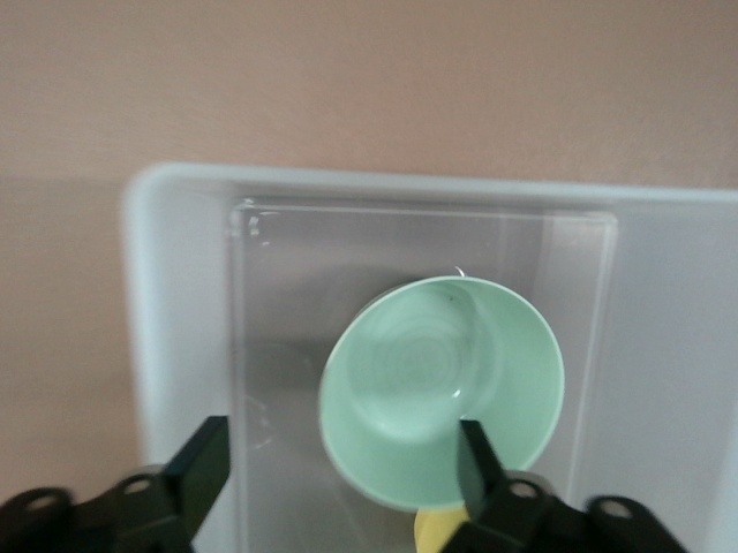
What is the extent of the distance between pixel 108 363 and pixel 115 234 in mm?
71

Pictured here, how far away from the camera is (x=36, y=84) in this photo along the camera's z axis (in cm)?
21.0

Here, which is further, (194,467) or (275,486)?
(275,486)

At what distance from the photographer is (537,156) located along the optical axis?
0.252m

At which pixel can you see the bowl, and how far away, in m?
(444, 385), 0.270 m

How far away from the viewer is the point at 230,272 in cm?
23.7

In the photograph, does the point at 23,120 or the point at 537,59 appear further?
the point at 537,59

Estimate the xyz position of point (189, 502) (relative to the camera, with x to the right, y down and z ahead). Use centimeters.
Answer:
(-5.0, 6.0, 12.0)

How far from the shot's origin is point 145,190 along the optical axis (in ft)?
0.736

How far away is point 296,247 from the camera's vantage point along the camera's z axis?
24.2cm

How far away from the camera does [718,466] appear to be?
0.315m

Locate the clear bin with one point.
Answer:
(346,184)

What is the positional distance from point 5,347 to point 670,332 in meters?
0.389

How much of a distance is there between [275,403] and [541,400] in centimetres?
14.7

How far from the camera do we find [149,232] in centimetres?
22.4

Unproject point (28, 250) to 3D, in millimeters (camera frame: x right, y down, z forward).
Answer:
(-174, -16, 224)

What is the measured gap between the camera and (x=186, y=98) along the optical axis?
220 millimetres

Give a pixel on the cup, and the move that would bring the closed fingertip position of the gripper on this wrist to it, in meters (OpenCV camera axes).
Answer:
(437, 531), offset (0.047, 0.078, 0.084)

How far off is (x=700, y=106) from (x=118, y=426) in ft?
1.254
